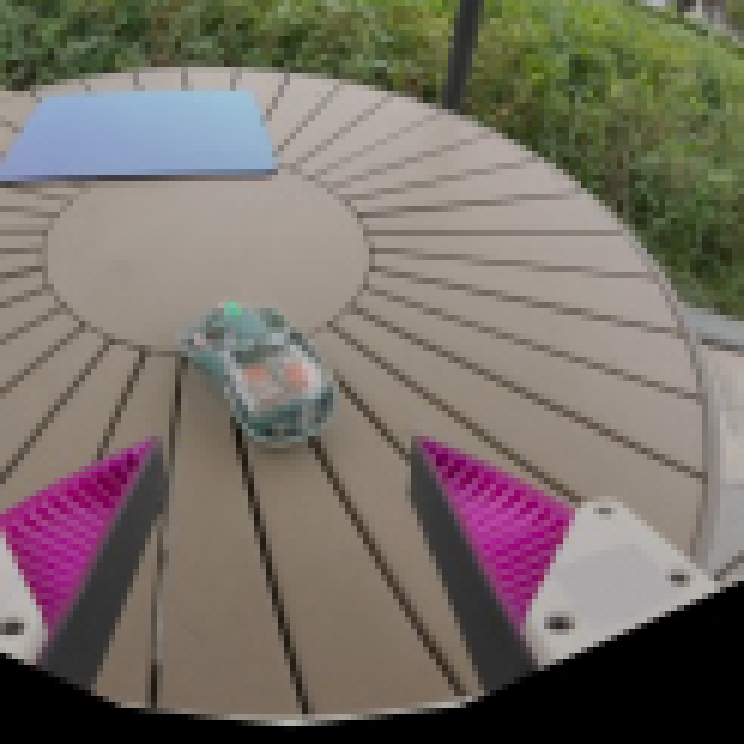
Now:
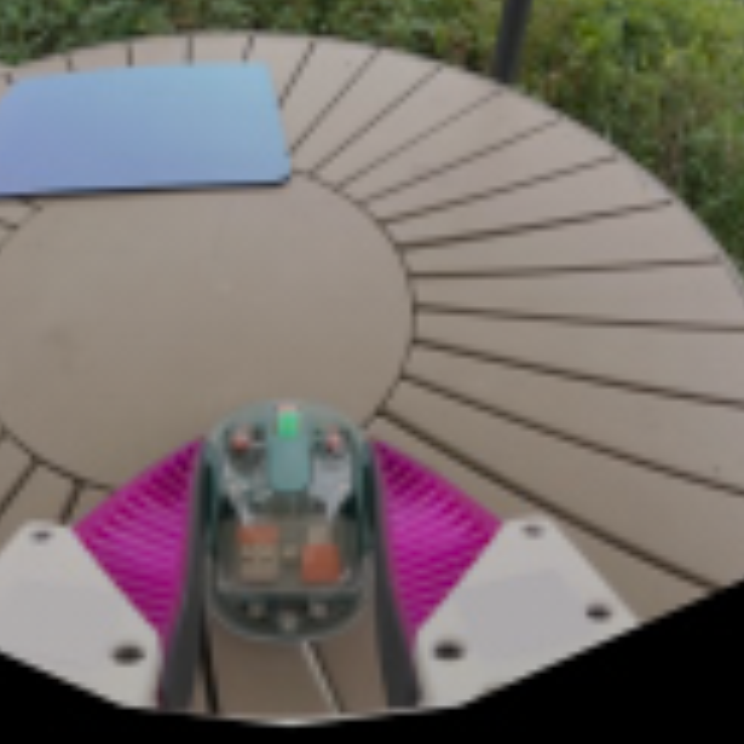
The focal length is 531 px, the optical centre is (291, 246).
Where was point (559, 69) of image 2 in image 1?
[509, 104]
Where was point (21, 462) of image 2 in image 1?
[99, 343]
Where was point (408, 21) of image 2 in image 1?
[367, 61]
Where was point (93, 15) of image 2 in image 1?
[72, 50]
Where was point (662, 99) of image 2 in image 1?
[608, 129]
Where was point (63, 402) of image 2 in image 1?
[127, 306]
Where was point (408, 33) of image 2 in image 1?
[367, 71]
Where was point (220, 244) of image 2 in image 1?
[232, 211]
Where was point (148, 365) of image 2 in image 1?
[188, 283]
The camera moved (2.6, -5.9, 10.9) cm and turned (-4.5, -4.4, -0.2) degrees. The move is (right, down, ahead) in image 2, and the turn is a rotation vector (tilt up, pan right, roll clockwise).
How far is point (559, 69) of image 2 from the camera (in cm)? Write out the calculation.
Same point in image 1: (509, 104)
Lens distortion: too large to triangulate
Estimated depth ≈ 143.1 cm
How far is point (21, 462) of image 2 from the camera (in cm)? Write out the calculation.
Same point in image 1: (99, 343)
Lens distortion: too large to triangulate
Estimated depth ≈ 19.1 cm
